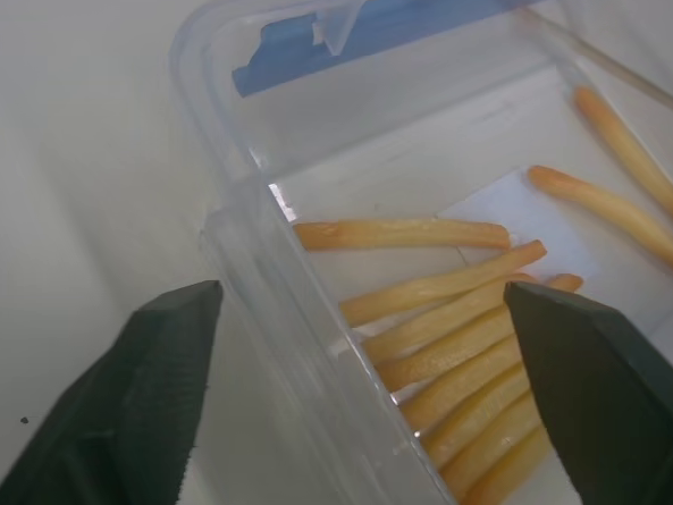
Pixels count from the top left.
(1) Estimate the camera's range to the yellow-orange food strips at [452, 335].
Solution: Roughly 14.4 centimeters.
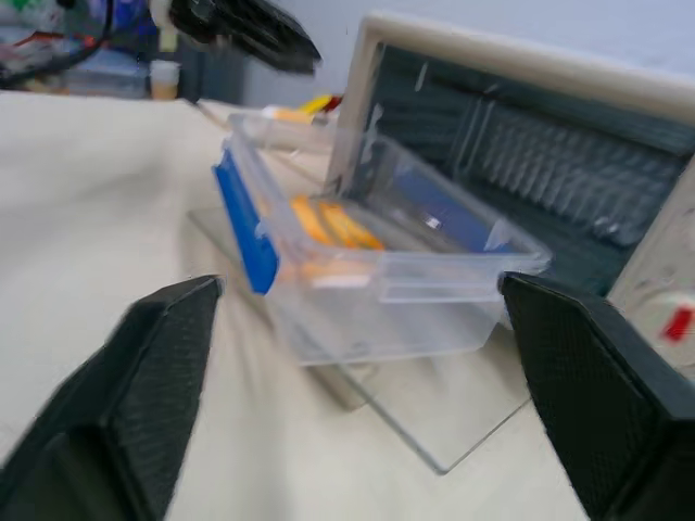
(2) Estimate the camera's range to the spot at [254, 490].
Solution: Roughly 18.4 centimeters.
